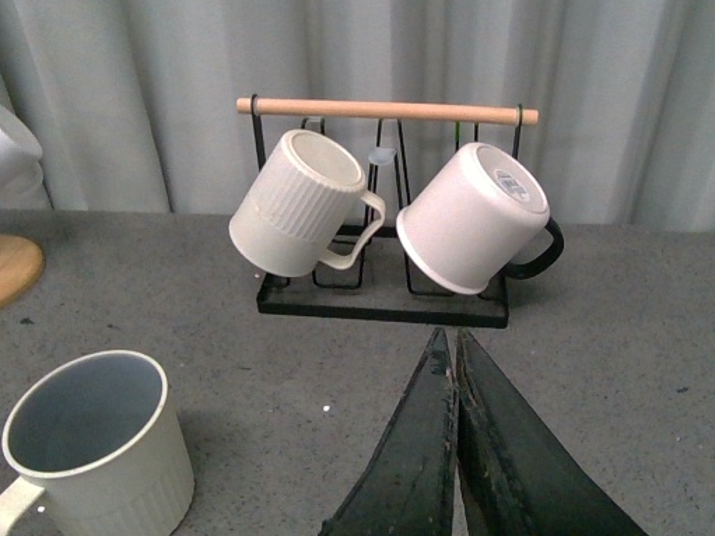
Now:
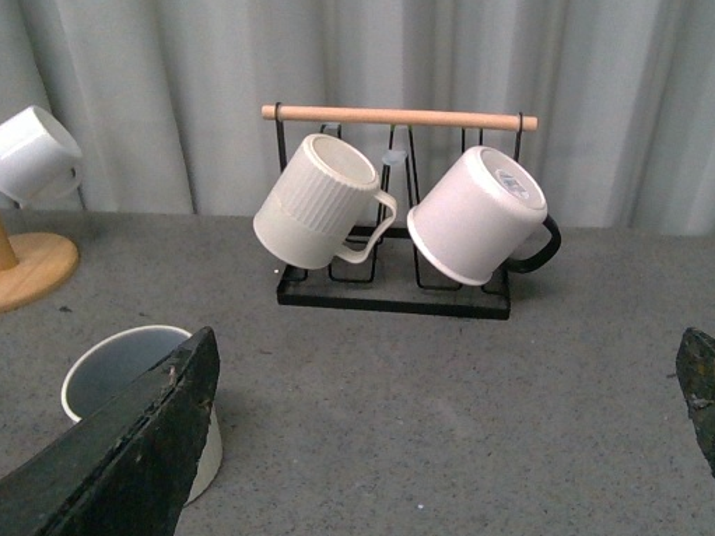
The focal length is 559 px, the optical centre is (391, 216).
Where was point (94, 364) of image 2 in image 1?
[44, 397]
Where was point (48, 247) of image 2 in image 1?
[10, 251]
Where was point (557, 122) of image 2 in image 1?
[557, 116]
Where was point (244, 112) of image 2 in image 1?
[220, 104]
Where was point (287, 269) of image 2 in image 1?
[268, 275]
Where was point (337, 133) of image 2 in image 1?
[320, 127]
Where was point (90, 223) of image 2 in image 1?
[57, 223]
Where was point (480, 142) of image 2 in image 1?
[475, 137]
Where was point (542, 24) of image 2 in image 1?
[541, 7]
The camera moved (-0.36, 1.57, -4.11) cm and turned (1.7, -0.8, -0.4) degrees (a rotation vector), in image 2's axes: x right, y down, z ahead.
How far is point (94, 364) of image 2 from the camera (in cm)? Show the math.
Same point in image 1: (44, 397)
Lens distortion: small
Corrected for the turn = (44, 397) rotated by (-1.7, 0.8, 0.4) degrees = (50, 411)
Disparity in y = 411 - 364 = 47 px
Pixels from centre = 411 - 216 = 195 px
Depth = (focal length * move down - pixels from centre * move ahead) / disparity = (559 * 1.57 - 195 * (-4.11)) / 47 = (877.63 - (-801.45)) / 47 = 1679.08 / 47 = 35.7 cm
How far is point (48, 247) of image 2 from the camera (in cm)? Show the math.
Same point in image 1: (10, 251)
Lens distortion: small
Corrected for the turn = (10, 251) rotated by (-1.7, 0.8, 0.4) degrees = (20, 265)
Disparity in x = 20 - 48 = -28 px
Pixels from centre = 20 - 391 = -371 px
Depth = (focal length * move right - pixels from centre * move ahead) / disparity = (559 * (-0.36) - (-371) * (-4.11)) / (-28) = (-201.24 - 1524.81) / (-28) = -1726.05 / (-28) = 61.6 cm
